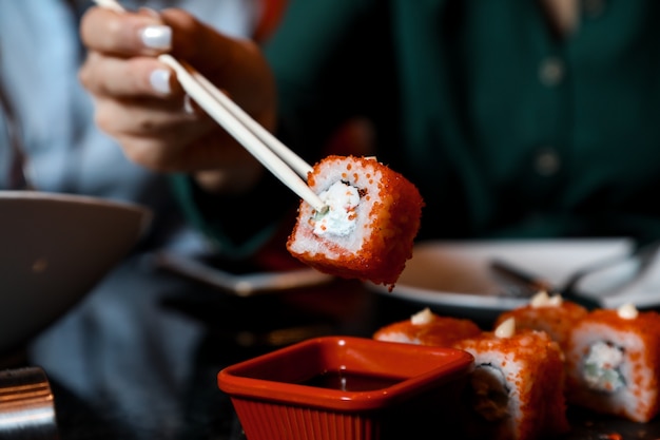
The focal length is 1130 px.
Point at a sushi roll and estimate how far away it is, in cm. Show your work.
Pixel: (357, 221)
Opposite edges: (323, 271), (392, 171)
Span in pixels = sqrt((392 - 323)^2 + (271 - 171)^2) = 121 px
Actual span: about 4.1 cm
Distance = focal length * actual span / span in pixels = 1130 * 4.1 / 121 = 38.3 cm
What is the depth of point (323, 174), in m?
0.390
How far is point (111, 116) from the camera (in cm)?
51.7
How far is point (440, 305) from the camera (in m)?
0.524
